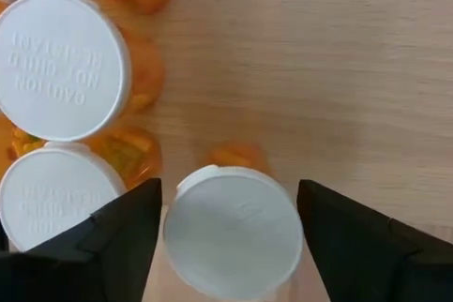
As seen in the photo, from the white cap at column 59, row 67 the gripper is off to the right.
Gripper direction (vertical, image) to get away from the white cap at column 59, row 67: down.
